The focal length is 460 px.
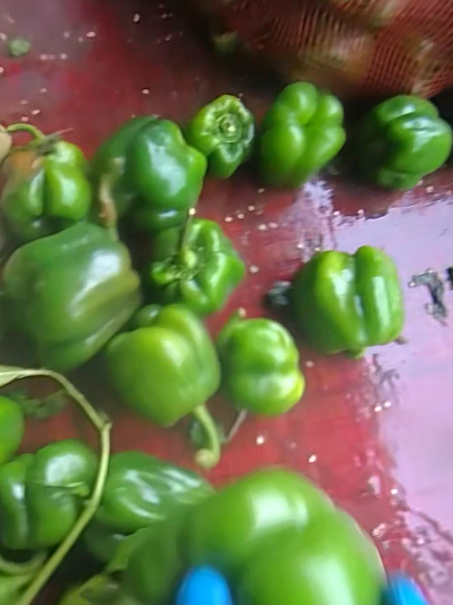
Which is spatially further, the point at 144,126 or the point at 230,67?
the point at 230,67

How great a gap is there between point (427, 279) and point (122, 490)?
0.35 m

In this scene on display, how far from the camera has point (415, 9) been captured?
39.4cm

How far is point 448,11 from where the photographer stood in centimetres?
39.0

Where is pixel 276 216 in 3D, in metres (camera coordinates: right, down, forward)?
(0.050, -0.086, 0.464)

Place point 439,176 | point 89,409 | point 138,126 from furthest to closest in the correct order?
point 439,176
point 138,126
point 89,409

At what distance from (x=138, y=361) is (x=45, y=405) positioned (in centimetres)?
9.0

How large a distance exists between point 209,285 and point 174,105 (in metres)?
0.23

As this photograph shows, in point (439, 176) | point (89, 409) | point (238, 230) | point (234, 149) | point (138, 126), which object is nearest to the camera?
point (89, 409)

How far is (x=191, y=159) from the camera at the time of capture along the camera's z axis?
0.38 metres

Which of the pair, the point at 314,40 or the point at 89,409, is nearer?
the point at 89,409

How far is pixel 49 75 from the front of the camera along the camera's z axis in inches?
18.69

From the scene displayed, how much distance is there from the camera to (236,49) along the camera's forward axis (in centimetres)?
46.7

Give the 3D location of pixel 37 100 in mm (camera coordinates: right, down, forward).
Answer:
(-194, -207, 477)

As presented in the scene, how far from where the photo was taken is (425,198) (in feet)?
1.62

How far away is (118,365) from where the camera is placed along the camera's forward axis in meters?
0.34

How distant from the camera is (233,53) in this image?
0.47m

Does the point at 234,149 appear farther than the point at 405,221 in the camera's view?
No

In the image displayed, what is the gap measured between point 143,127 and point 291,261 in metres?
0.19

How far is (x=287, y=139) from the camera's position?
0.41 metres

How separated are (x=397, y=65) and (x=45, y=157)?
331 millimetres

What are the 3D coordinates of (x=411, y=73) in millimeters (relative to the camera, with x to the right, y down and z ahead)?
(175, -217, 440)

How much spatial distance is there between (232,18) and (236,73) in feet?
0.16
